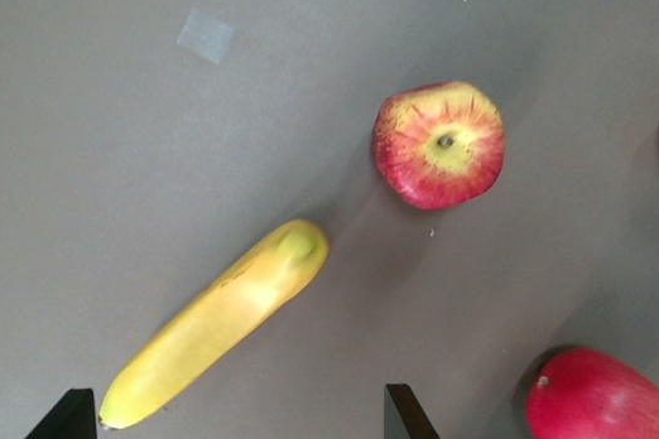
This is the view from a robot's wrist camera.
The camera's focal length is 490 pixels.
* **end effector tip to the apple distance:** 6.4in
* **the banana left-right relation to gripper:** left
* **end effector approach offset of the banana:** 4.8in
